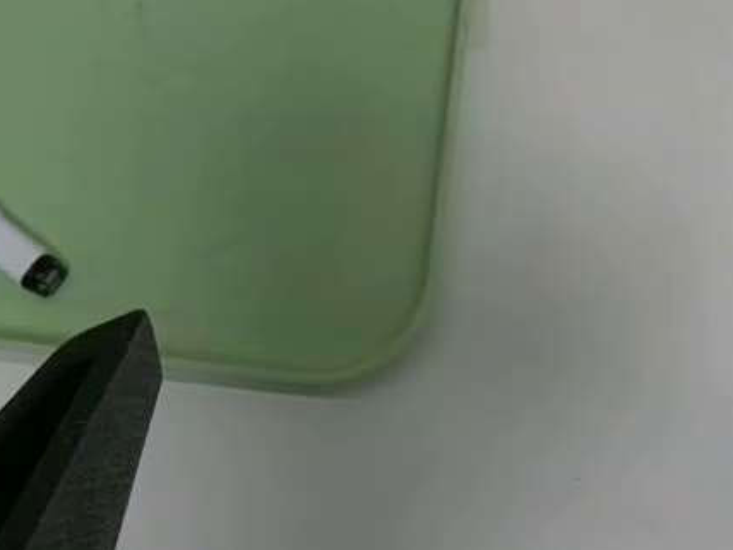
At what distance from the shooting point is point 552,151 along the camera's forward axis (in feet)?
1.119

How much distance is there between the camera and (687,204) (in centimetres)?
32.9

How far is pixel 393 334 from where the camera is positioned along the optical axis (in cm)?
33.8

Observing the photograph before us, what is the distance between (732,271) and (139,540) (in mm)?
197

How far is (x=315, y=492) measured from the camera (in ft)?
1.097

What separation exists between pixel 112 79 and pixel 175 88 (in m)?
0.022

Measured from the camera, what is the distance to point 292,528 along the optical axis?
334 mm

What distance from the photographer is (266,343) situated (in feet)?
1.134

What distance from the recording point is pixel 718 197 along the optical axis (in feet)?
1.074

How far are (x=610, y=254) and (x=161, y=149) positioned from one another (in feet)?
0.476

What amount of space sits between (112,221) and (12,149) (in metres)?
0.042

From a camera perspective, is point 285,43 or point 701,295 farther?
point 285,43

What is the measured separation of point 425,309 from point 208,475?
8.4 centimetres

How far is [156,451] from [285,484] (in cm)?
4.2

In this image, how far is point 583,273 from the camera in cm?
33.1

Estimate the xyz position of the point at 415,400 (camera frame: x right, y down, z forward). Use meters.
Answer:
(0.015, 0.038, 0.334)

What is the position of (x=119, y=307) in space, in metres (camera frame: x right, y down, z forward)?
(-0.076, 0.011, 0.357)

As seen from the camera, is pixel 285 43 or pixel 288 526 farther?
pixel 285 43

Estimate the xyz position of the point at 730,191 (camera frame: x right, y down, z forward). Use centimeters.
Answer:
(10.9, -2.5, 32.7)

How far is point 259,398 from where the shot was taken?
0.344 metres

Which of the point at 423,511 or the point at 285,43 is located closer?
the point at 423,511
